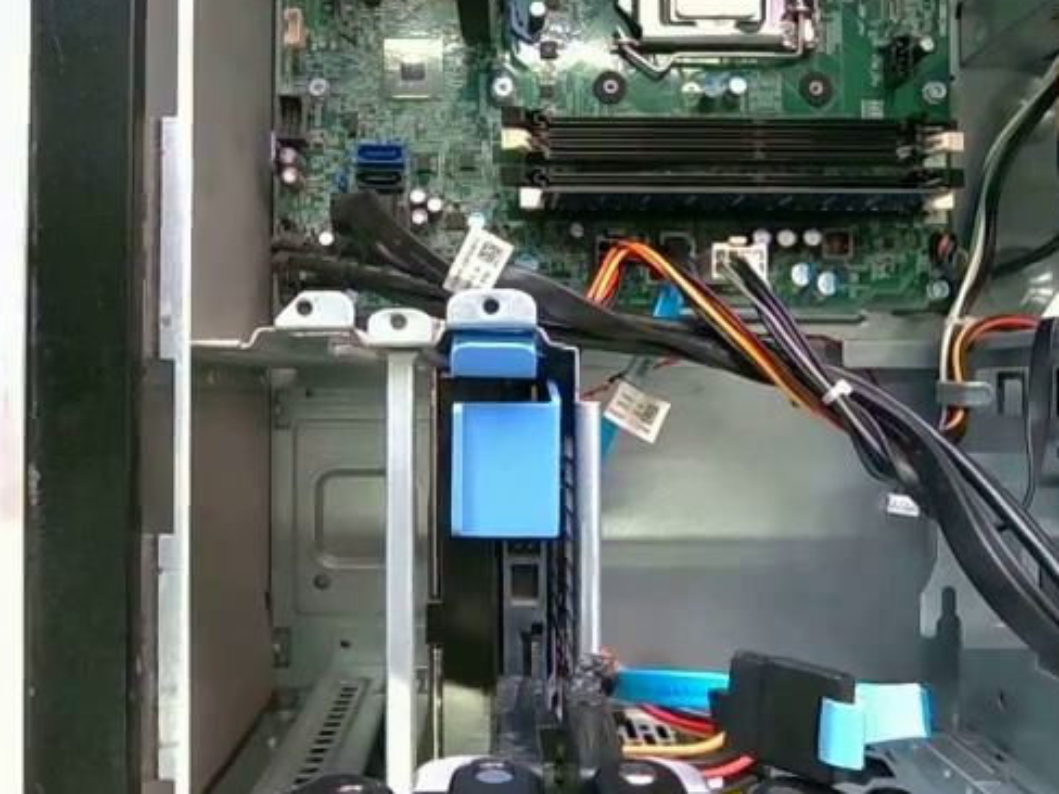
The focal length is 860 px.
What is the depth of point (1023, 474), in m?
0.249
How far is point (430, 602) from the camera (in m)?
0.170
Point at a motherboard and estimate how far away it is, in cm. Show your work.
Position in the image: (571, 50)
Edge pixels: (276, 79), (949, 79)
Apparent span = 949 − 276 = 673 px
Real span ≈ 24.5 cm
Distance = focal length × real span ÷ apparent span = 860 × 24.5 ÷ 673 = 31.3 cm
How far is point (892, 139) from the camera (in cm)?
30.2
